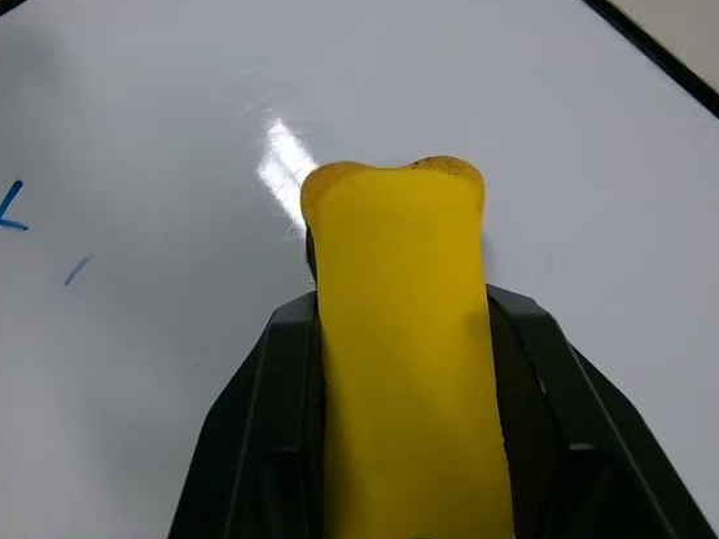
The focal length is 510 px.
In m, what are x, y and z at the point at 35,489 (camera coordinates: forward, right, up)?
(0.109, -0.070, -0.048)

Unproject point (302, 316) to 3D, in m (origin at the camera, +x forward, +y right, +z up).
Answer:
(0.084, -0.009, -0.008)

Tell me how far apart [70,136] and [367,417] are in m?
0.111

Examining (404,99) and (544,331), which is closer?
(544,331)

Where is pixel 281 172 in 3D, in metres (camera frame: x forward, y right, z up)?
(0.127, -0.019, 0.024)

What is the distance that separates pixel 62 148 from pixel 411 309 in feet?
0.350

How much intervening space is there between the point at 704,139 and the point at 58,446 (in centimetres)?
16.7

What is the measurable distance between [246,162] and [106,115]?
4.2cm

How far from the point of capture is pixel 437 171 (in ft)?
0.310

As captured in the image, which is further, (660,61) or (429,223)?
(660,61)

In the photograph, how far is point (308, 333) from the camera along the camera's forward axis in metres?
0.080

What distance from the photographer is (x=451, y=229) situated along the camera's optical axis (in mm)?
91

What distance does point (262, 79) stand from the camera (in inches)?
5.28

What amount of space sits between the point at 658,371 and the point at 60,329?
13.6 centimetres

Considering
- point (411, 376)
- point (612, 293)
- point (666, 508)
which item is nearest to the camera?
point (666, 508)

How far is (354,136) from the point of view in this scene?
0.422 feet

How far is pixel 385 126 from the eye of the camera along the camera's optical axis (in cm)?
12.9

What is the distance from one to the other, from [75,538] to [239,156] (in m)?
0.093

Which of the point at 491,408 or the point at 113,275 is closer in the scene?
the point at 491,408

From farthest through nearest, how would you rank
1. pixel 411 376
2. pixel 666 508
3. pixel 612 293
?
pixel 612 293 → pixel 411 376 → pixel 666 508

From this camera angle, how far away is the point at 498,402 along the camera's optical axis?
8.3 cm

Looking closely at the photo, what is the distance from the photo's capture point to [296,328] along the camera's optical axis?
3.17 inches

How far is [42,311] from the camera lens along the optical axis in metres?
0.121
